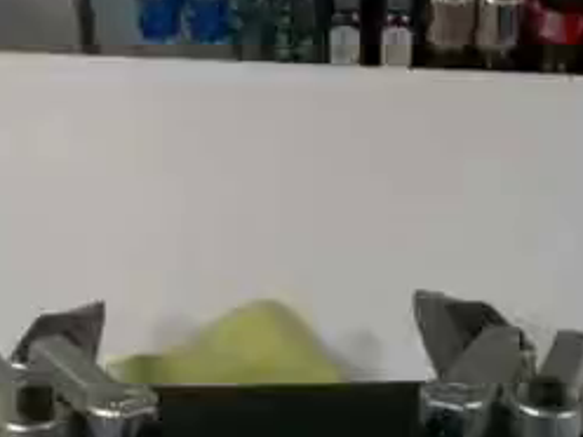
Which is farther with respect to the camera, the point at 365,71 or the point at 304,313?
the point at 365,71

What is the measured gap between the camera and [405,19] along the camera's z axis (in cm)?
110.9

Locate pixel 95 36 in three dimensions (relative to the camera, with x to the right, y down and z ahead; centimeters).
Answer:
(-28.8, -26.6, 110.9)

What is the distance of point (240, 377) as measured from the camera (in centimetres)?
22.7

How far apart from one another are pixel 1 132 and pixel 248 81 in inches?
4.55

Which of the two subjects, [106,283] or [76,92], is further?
[76,92]

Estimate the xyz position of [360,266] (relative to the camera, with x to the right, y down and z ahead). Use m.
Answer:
(0.022, 0.016, 0.263)

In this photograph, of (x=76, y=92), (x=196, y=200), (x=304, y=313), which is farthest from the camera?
(x=76, y=92)

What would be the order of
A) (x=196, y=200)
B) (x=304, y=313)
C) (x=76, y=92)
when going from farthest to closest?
(x=76, y=92)
(x=196, y=200)
(x=304, y=313)

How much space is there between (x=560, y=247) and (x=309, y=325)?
0.09 metres

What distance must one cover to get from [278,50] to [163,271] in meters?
0.93

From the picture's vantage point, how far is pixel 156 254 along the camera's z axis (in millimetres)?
271

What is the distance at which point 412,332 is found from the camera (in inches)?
9.42

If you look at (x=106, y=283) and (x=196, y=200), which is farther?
(x=196, y=200)

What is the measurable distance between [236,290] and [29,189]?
10.5 centimetres

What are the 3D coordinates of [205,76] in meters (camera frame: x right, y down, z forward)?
(-0.042, -0.069, 0.373)

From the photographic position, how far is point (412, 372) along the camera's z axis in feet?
0.75

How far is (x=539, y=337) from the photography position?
0.24m

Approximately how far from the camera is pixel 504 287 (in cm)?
25.4

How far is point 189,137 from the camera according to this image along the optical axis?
0.33 metres

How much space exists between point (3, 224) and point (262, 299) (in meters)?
0.11

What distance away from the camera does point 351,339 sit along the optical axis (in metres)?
0.24

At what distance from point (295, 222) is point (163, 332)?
0.222 ft
